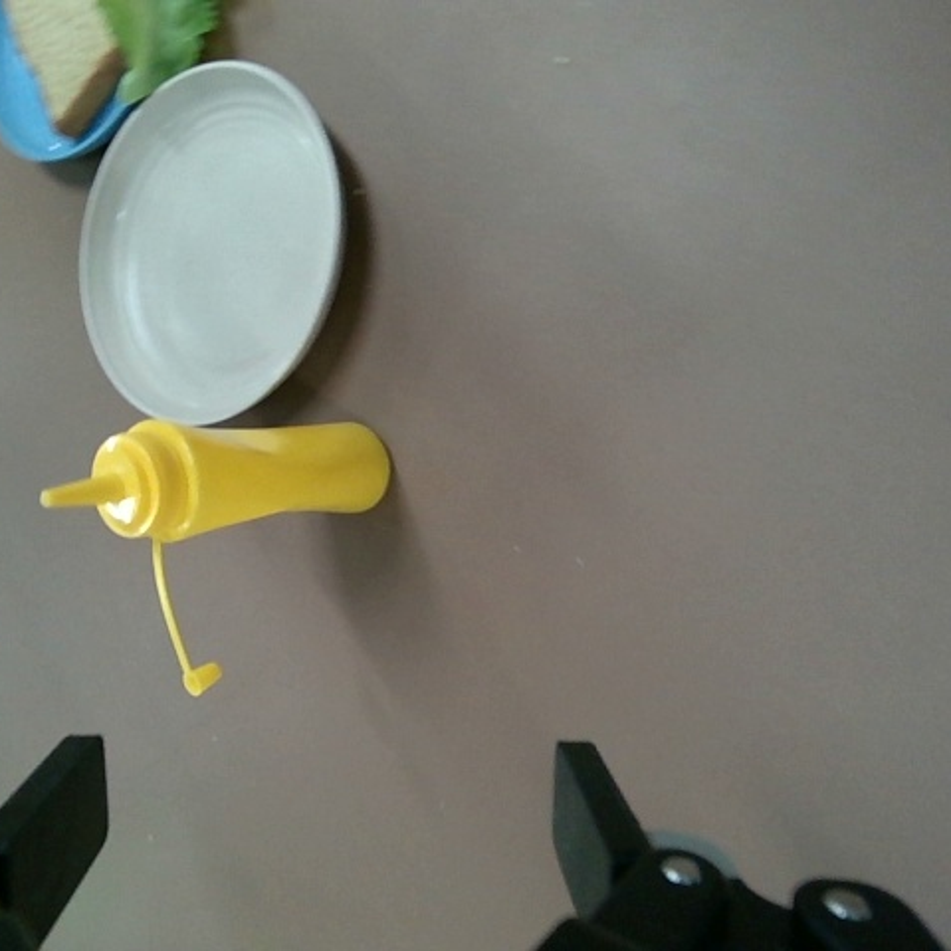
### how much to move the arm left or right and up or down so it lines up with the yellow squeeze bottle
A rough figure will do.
Left 67 mm; up 46 mm.

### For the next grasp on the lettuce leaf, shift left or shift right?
Left.

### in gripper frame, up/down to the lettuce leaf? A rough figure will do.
Up 278 mm.

